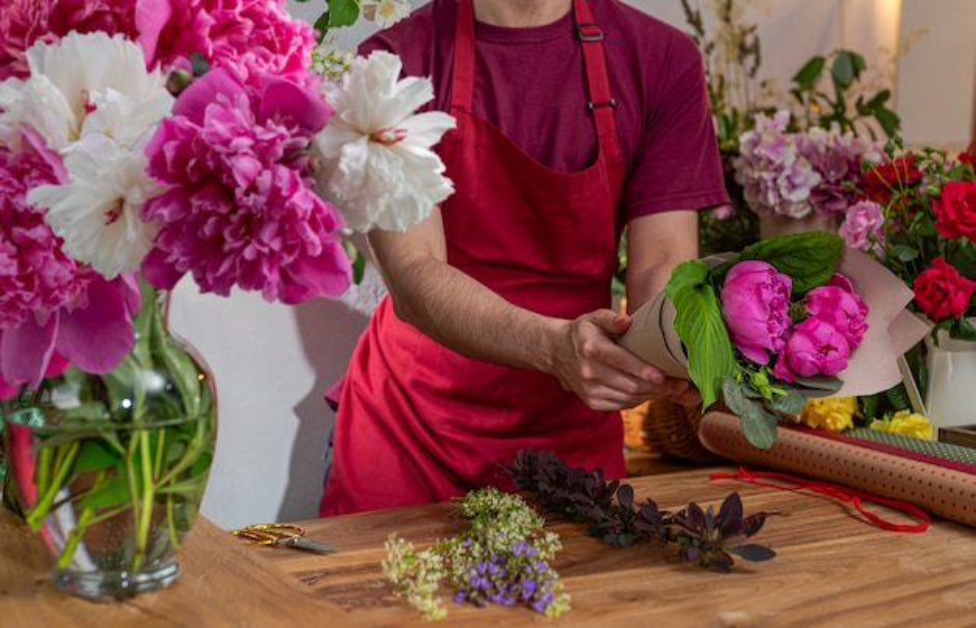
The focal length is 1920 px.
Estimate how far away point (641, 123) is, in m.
2.629
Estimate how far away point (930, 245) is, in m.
2.556
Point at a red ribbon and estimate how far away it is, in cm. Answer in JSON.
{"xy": [838, 494], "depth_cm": 223.7}
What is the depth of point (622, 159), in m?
2.617
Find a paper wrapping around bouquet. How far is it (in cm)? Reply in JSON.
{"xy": [862, 360], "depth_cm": 199.1}
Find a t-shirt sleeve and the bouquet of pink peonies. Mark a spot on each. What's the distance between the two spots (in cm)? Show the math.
T-shirt sleeve: pixel (675, 141), depth ≈ 262.0 cm
Bouquet of pink peonies: pixel (777, 326), depth ≈ 191.4 cm
Difference in the image plane ≈ 25.1 cm
Depth difference = 262.0 - 191.4 = 70.6 cm
Distance = sqrt(difference in the image plane^2 + depth difference^2) = sqrt(25.1^2 + 70.6^2) = 74.9 cm
